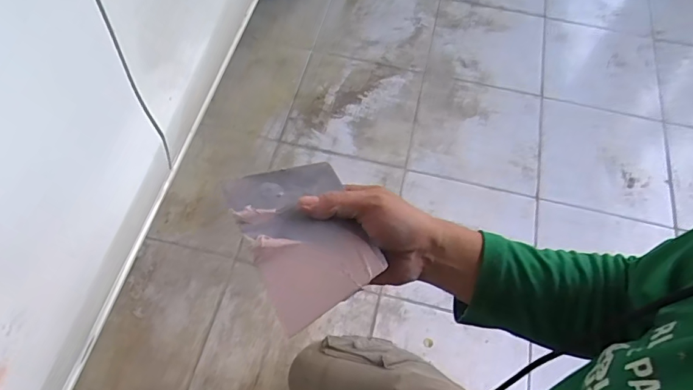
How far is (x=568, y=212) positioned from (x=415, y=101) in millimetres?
442

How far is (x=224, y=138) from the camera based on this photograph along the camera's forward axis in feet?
3.67

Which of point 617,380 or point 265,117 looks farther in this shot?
point 265,117

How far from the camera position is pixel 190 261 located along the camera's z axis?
941 mm

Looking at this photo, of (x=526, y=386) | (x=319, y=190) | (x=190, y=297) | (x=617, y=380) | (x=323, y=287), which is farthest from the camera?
(x=190, y=297)

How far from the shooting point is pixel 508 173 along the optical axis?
1062mm

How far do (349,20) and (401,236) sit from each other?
103.2cm

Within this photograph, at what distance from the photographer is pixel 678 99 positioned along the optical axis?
1.20m

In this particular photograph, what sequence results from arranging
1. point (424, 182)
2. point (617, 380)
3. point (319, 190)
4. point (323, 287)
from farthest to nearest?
point (424, 182) → point (319, 190) → point (323, 287) → point (617, 380)

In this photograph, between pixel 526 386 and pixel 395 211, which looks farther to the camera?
pixel 526 386

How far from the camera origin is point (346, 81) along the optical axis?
1.19 metres

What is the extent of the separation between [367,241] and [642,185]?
94.1cm

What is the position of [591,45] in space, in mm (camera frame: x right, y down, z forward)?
(661, -403, 1250)

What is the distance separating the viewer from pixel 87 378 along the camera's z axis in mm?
839

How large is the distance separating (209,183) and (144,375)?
41.9 cm

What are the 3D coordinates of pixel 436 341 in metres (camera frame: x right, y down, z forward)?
(0.171, 0.279, 0.885)

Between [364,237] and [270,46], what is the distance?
0.95 metres

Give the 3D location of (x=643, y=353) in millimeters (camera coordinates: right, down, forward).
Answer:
(175, 93, 273)

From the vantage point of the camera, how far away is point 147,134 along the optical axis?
0.55 meters

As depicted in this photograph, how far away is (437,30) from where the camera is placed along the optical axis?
1.27 meters

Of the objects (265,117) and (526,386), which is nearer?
(526,386)

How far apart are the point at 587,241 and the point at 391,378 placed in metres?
0.62

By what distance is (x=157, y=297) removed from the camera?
0.91 metres
